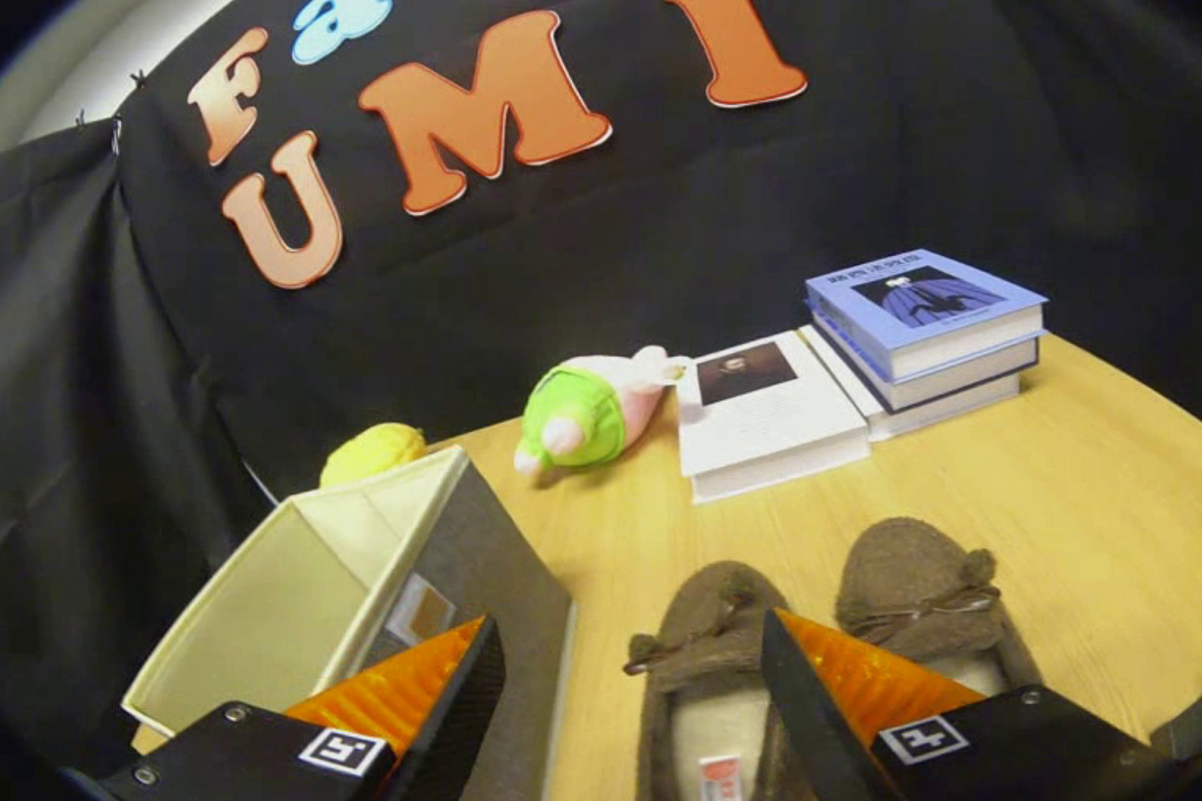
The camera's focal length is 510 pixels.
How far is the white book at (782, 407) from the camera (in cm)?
48.0
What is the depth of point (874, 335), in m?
0.376
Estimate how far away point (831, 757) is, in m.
0.071
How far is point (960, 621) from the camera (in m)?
0.162
